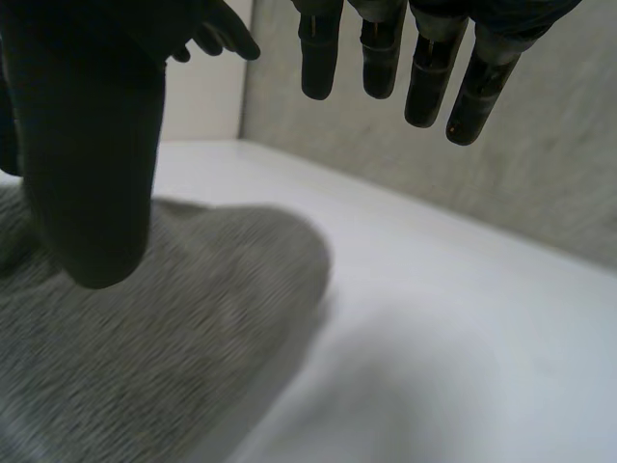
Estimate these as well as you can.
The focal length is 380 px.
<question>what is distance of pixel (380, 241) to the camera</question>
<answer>48.1 cm</answer>
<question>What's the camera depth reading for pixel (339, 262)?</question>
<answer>40.3 cm</answer>
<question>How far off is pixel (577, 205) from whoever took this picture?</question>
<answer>54.7 cm</answer>
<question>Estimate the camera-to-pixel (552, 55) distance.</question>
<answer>53.3 cm</answer>
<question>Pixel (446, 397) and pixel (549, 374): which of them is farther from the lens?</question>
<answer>Pixel (549, 374)</answer>
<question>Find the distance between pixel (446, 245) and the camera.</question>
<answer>51.0 cm</answer>
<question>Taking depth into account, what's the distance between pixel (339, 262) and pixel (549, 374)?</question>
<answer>20.5 cm</answer>
